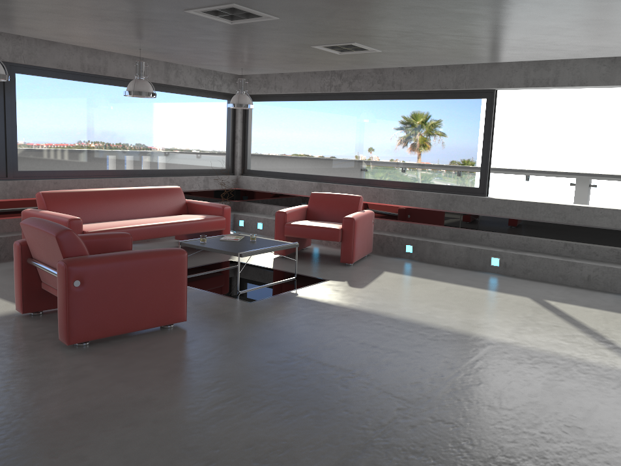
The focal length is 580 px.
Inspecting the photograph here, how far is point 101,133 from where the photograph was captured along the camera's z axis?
28.1 ft

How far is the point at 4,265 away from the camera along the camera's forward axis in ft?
22.7

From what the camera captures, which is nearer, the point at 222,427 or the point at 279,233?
the point at 222,427

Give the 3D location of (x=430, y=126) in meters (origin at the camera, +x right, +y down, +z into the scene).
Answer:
(1.80, -1.60, 8.69)

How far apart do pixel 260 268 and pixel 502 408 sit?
4244 mm

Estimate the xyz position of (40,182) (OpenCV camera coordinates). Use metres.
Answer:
(-3.63, -0.67, 7.74)

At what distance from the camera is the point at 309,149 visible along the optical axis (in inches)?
395

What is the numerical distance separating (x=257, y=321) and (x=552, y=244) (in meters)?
4.47

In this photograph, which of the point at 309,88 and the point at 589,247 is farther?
the point at 309,88

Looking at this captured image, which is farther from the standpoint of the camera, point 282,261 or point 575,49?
point 282,261

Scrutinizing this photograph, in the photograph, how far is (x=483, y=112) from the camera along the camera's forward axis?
820 centimetres

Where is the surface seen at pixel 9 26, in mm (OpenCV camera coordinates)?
(-3046, -2090, 5813)

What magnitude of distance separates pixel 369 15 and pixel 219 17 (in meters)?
1.30

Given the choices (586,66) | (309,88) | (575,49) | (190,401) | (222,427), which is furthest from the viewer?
(309,88)

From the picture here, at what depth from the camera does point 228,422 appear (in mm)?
3298

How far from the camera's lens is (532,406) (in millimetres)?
3688

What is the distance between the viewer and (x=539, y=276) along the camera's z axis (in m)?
7.41

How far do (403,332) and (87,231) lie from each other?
3.76m

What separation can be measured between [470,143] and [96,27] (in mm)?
5219

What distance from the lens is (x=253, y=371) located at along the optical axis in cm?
405

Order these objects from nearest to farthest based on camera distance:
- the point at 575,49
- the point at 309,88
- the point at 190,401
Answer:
1. the point at 190,401
2. the point at 575,49
3. the point at 309,88

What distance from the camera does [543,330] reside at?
17.4ft

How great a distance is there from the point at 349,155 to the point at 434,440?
22.4 feet
